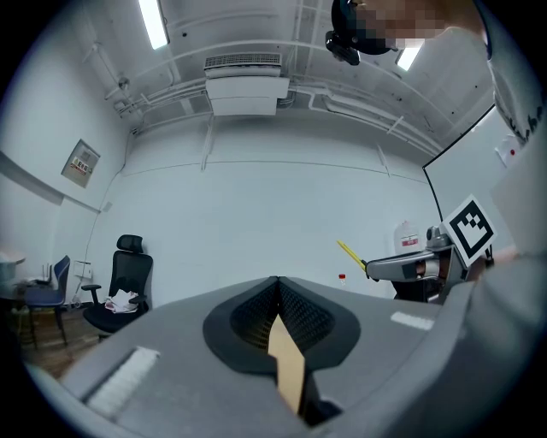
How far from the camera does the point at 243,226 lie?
1159 millimetres

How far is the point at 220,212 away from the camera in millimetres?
1183

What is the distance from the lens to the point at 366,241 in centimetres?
118.6

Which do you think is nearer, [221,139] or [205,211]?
[205,211]

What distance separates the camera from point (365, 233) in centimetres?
121.1

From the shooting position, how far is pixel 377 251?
3.801ft

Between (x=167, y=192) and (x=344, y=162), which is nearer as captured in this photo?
(x=167, y=192)

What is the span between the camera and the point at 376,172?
1493 millimetres

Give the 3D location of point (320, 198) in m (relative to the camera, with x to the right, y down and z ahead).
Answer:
(0.481, -0.174, 1.294)

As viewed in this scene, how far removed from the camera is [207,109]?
1521 mm

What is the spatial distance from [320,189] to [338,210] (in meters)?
0.30

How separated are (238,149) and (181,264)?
1.40 meters

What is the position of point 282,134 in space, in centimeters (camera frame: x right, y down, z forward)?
(10.2, -107.5, 154.7)

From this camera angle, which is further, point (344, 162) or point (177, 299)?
point (344, 162)

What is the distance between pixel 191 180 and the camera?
126.8 centimetres

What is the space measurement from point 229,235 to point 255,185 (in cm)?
56.3

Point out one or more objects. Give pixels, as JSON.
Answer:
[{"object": "knife", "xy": [349, 252]}]

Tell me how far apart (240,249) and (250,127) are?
1.58m
